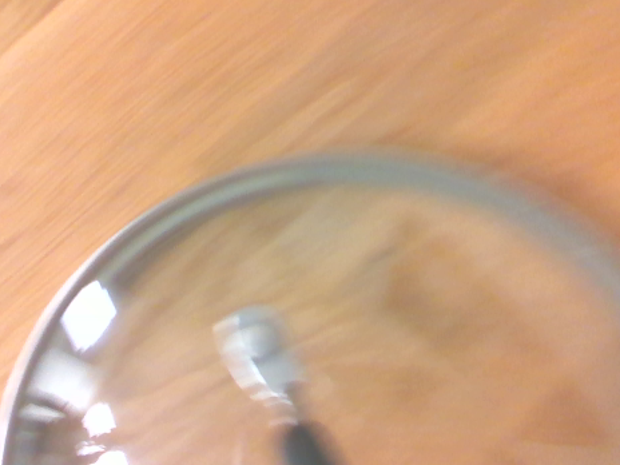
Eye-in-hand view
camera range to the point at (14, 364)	0.18 meters.
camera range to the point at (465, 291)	0.18 meters.
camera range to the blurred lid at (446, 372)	0.18 meters.
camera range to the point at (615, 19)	0.18 meters.
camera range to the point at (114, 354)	0.18 meters.
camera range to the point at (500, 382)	0.18 meters.
